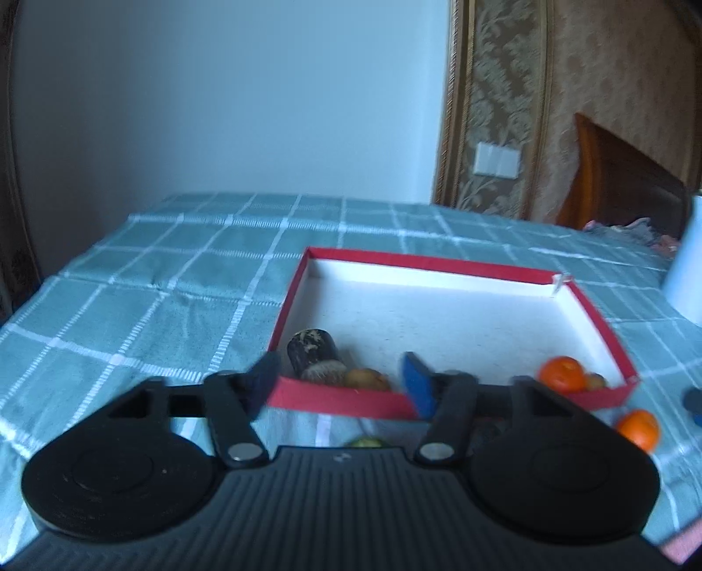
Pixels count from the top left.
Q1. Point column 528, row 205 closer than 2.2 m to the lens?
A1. yes

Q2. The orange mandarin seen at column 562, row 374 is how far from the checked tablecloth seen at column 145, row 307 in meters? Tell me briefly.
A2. It comes to 0.373 m.

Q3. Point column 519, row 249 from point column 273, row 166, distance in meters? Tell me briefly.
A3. About 0.601 m.

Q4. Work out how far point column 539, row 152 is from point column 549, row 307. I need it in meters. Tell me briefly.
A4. 0.786 m

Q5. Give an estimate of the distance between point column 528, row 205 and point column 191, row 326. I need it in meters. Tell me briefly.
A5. My estimate is 1.049 m.

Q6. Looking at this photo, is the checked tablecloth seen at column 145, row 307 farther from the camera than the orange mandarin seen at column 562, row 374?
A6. yes

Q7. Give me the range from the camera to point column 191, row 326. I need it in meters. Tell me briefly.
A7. Approximately 0.268 m.

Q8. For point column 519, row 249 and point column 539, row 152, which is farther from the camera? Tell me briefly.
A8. Point column 539, row 152, it's more distant.

